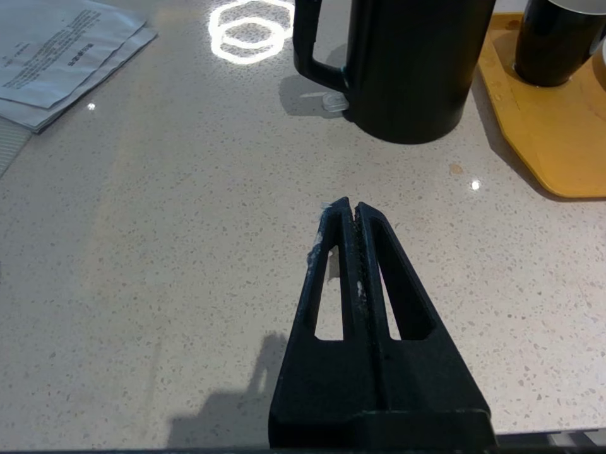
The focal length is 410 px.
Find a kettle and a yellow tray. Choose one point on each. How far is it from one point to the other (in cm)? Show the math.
Kettle: pixel (403, 79), depth ≈ 37.3 cm
Yellow tray: pixel (601, 149), depth ≈ 42.3 cm
Gap in the image plane ≈ 22.4 cm
Depth gap = 42.3 - 37.3 = 5.0 cm
Distance = √(gap in the image plane² + depth gap²) = √(22.4² + 5.0²) = 23.0 cm
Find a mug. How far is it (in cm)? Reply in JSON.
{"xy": [568, 26], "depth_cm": 40.2}
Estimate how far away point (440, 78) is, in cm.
37.4
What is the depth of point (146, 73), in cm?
49.2
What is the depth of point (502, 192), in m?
0.397
